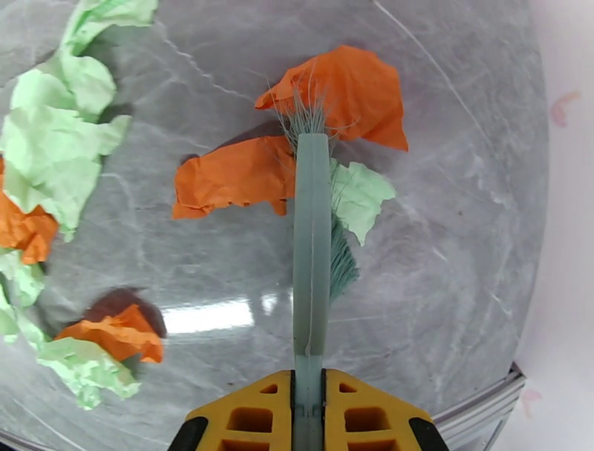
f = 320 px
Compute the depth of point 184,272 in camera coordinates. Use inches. Approximately 7.2 inches.
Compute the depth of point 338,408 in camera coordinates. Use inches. Approximately 2.7 inches.
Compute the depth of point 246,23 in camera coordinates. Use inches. Approximately 6.0 inches.
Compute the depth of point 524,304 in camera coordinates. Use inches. Approximately 10.8 inches.
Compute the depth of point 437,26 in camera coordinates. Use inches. Approximately 7.0 inches.
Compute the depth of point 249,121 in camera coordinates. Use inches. Approximately 6.7 inches.
